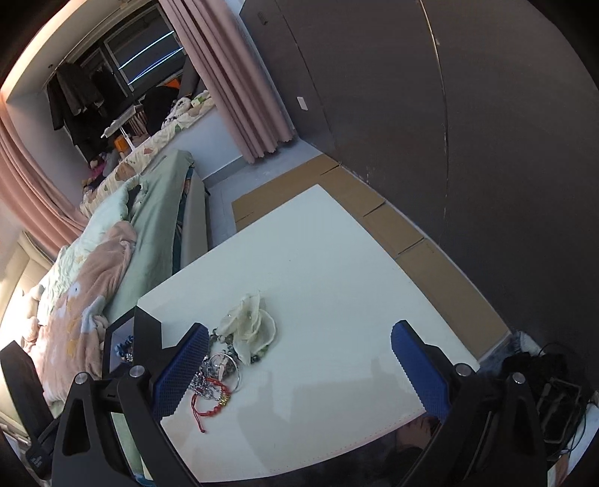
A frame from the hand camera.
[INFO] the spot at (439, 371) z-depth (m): 0.06
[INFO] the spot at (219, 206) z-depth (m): 1.47
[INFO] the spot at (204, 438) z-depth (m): 0.19
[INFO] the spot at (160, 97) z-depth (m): 1.38
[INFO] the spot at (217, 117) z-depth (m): 1.40
